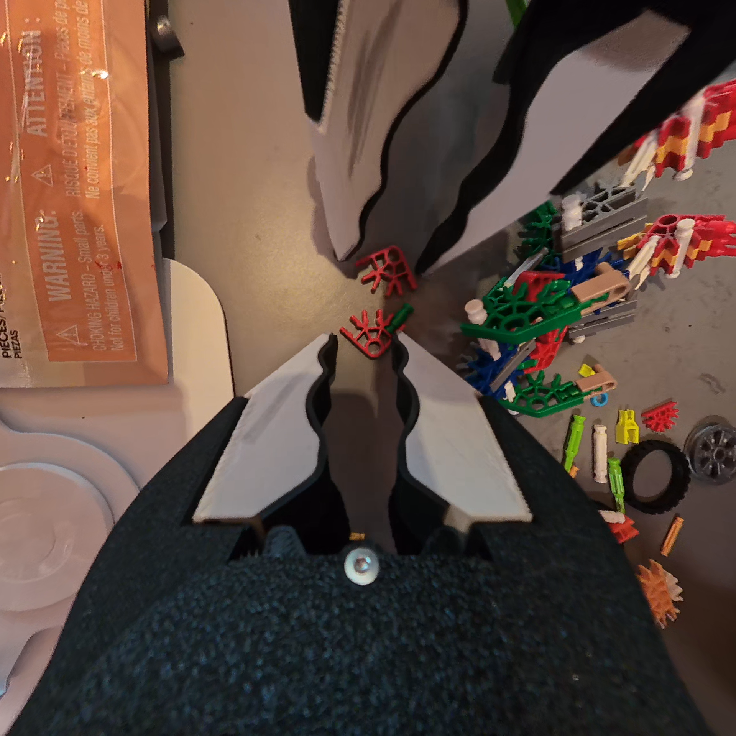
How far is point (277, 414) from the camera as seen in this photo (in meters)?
0.09

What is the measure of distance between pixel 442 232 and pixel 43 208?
15.2 cm

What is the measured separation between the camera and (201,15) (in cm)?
13.5

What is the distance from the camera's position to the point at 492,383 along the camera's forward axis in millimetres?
135

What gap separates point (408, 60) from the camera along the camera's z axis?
70mm

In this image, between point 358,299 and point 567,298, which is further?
point 358,299

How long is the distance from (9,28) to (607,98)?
7.70 inches

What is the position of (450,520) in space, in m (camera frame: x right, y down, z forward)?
(0.017, 0.032, 0.064)

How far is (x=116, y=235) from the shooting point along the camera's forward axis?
120 mm

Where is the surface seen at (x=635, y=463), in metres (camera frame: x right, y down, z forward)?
(0.156, 0.056, 0.180)

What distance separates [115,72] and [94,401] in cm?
12.8

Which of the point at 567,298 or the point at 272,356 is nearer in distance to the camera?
the point at 567,298

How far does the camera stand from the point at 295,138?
14.5cm

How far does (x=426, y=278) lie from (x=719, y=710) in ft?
1.17

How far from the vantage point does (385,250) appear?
5.91 inches

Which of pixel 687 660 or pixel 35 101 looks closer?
pixel 35 101

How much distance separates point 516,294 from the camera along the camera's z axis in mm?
112

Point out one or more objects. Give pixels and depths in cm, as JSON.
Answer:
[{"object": "short green rod", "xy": [400, 316], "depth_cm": 15.4}, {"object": "grey wheel hub", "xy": [713, 454], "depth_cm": 19.1}, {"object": "white tray", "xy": [59, 518], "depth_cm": 12.9}, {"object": "red corner connector", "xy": [370, 338], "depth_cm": 15.4}, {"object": "black tyre", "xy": [655, 476], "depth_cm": 19.1}]
